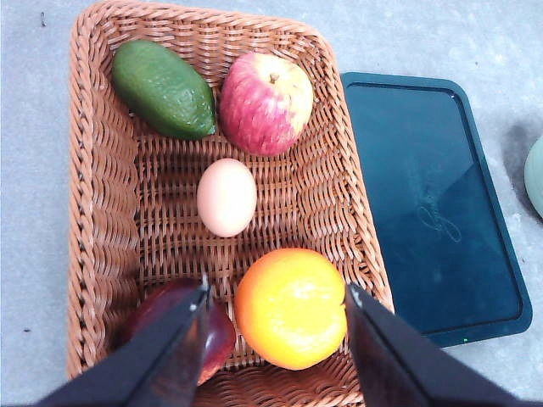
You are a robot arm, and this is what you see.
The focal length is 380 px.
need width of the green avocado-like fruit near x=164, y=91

5.3 centimeters

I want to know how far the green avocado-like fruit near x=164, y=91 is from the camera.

26.9 centimeters

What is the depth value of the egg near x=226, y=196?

27.0 centimeters

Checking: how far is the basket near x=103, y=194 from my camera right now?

24.4 centimeters

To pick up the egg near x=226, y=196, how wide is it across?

4.2 centimeters

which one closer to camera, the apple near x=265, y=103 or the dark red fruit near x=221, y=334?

the dark red fruit

